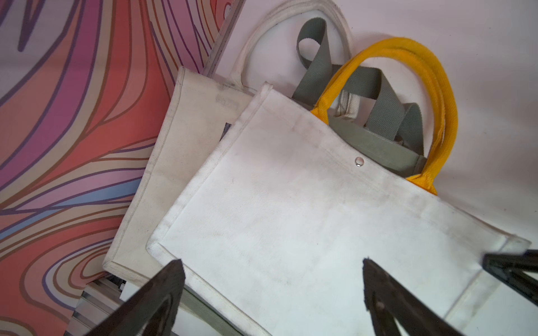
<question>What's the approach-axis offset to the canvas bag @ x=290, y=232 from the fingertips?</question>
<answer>about 100 millimetres</answer>
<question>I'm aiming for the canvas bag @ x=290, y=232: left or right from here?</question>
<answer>right</answer>
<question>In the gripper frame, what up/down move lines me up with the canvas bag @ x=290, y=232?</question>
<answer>down 77 millimetres</answer>
